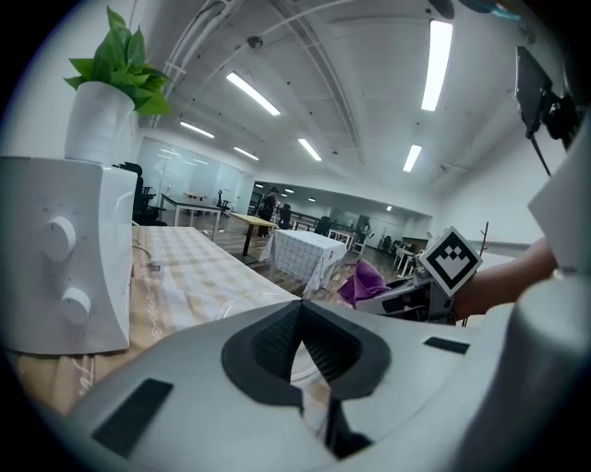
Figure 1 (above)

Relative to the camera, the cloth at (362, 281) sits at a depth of 0.21 m.
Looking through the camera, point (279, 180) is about 5.62 m away.
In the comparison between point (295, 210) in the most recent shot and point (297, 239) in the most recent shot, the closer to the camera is point (297, 239) in the most recent shot.
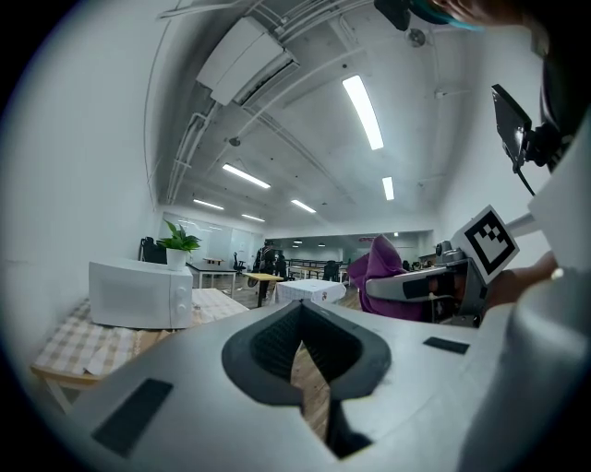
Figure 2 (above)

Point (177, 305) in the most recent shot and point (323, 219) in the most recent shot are 5.58 m apart.
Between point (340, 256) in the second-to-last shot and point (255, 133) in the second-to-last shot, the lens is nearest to point (340, 256) in the second-to-last shot.
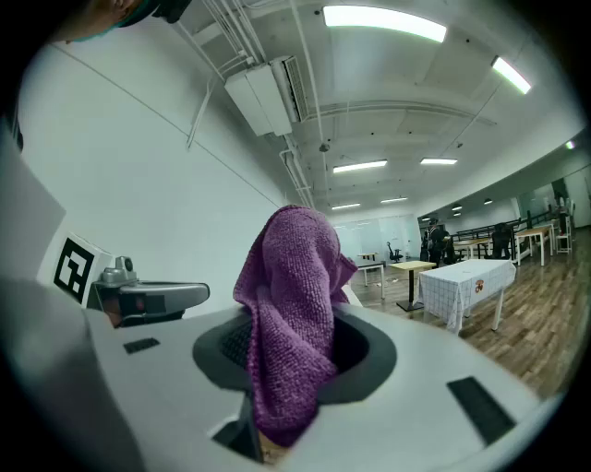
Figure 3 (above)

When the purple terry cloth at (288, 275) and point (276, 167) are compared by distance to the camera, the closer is the purple terry cloth at (288, 275).
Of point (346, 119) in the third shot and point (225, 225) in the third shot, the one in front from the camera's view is point (225, 225) in the third shot.
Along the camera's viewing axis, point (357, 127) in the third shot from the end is 2.79 m out.
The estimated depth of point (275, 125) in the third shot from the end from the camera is 3.88 m.
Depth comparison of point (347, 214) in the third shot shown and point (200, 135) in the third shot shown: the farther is point (347, 214) in the third shot shown.
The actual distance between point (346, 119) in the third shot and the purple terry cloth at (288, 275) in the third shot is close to 3.36 m.
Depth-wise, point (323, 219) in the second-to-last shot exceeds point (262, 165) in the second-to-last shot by 1.98 m.
